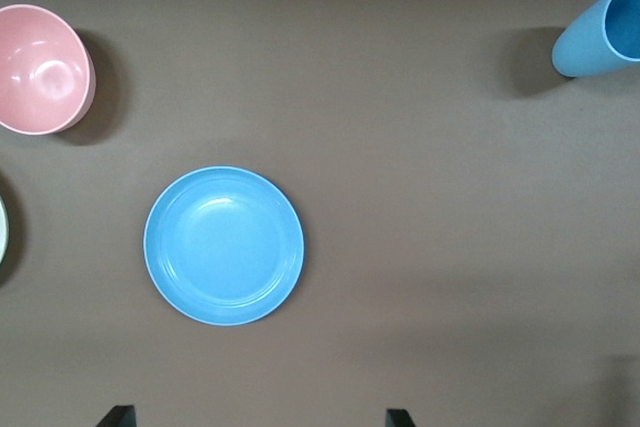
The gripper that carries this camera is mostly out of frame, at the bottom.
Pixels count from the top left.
Prompt: Forward gap along the gripper's axis between gripper tips and the blue plate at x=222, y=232? Measure in metres.
Response: About 0.383 metres.

Prompt: gripper to the blue plate: go left or go right?
Response: My answer: left.

Prompt: To get the blue plate straight ahead of the gripper, up or down in its camera view?
Response: Move up in the image.

